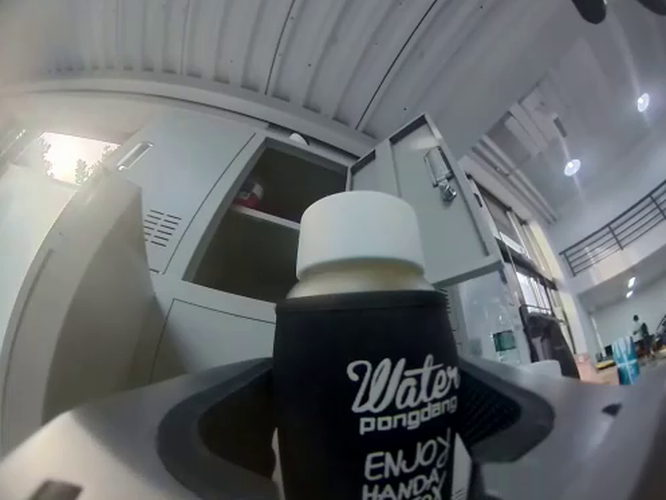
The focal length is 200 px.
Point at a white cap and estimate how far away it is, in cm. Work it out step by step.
Pixel: (351, 225)
Edge pixels: (301, 236), (419, 229)
Size in the image = √((419 − 301)² + (236 − 229)²) = 118 px
True size ≈ 6.6 cm
Depth = focal length × true size / size in the image = 200 × 6.6 / 118 = 11.2 cm
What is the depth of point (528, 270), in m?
2.598
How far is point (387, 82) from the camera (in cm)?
111.7
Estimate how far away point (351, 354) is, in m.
0.078
